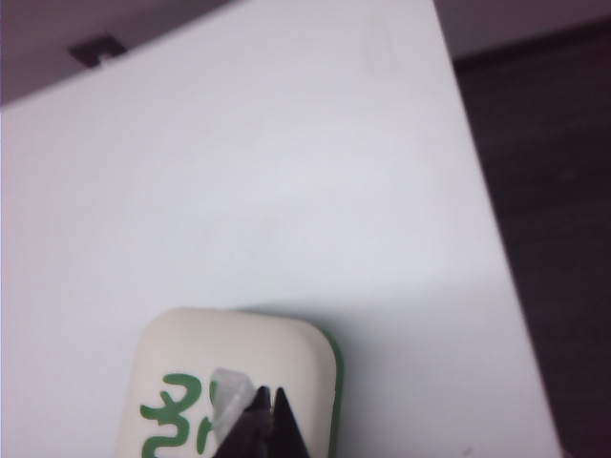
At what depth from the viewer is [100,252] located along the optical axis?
28.8 cm

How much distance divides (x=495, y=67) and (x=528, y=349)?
1019 millimetres

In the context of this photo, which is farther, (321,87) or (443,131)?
(321,87)

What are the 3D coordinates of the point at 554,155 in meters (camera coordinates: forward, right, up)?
(0.955, 0.532, 0.159)

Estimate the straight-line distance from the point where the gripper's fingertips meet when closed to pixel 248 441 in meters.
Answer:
0.02

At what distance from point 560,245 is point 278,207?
849 millimetres

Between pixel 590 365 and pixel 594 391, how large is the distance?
1.87 inches

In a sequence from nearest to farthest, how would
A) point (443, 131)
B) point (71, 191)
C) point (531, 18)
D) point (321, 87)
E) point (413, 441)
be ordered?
point (413, 441) → point (443, 131) → point (321, 87) → point (71, 191) → point (531, 18)

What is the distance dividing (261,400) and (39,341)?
25.9cm

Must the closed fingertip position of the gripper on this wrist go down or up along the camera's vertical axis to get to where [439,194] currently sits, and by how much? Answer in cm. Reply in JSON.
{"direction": "up", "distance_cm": 5.5}

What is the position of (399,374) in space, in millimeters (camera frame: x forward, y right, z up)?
(208, 42, -70)

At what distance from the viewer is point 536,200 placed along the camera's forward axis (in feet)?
3.10

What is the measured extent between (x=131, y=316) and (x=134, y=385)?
0.09 m

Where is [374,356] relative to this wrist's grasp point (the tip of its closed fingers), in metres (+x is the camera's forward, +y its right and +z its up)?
(0.118, 0.040, -0.026)

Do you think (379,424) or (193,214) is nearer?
(379,424)

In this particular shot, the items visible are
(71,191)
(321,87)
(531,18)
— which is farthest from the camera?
(531,18)

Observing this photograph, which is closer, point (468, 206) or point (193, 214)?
point (468, 206)

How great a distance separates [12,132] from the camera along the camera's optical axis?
0.35 m

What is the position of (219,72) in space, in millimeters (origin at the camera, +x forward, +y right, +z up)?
(295, -62, 106)

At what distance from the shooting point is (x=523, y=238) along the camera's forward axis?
36.78 inches

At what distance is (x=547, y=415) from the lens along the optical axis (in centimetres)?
18.5

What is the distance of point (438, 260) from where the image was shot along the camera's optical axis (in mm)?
217

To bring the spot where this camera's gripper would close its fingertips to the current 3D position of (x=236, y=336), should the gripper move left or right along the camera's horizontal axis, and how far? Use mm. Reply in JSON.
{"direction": "left", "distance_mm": 22}

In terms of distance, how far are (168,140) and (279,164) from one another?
3.39 inches

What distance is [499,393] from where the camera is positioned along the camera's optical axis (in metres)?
0.19

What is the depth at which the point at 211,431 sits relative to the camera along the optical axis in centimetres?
16.2

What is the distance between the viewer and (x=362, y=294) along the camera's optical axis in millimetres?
225
